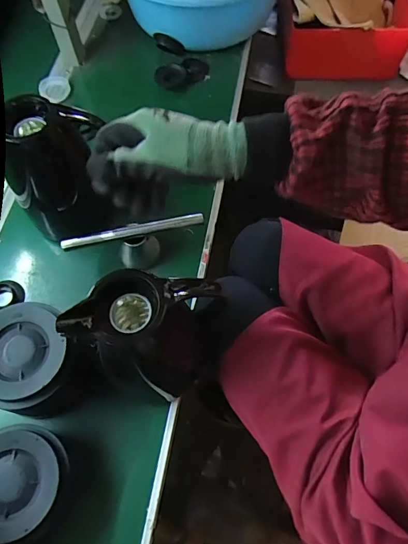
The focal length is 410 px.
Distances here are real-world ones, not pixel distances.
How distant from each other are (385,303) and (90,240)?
41.3 cm

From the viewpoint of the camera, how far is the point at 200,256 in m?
0.656

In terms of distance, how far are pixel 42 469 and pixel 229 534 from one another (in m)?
0.931

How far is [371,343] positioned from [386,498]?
0.214m

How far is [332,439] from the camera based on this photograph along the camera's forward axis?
18.57 inches

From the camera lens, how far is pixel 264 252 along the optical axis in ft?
1.955

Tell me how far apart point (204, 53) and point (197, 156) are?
577 millimetres

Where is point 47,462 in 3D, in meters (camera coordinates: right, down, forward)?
(-0.174, 0.211, 0.453)

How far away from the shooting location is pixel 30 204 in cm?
55.6

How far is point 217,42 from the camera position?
804 millimetres

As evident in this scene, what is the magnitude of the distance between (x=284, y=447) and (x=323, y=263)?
246 millimetres

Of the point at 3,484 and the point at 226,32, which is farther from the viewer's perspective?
the point at 226,32

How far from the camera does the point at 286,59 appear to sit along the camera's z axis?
3.475ft

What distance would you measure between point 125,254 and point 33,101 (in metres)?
0.234

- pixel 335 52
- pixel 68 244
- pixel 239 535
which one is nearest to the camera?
pixel 68 244

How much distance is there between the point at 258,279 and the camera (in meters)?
0.586

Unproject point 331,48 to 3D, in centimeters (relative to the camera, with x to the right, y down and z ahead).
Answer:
(31.7, -55.6, 101.5)

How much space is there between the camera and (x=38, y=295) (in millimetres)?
589

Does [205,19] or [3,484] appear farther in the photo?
[205,19]

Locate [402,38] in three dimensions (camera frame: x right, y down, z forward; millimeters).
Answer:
(500, -587, 1027)

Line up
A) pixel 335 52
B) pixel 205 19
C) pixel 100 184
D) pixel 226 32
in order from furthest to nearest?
pixel 335 52
pixel 226 32
pixel 205 19
pixel 100 184

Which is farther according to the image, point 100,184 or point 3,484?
point 3,484

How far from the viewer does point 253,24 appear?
32.91 inches
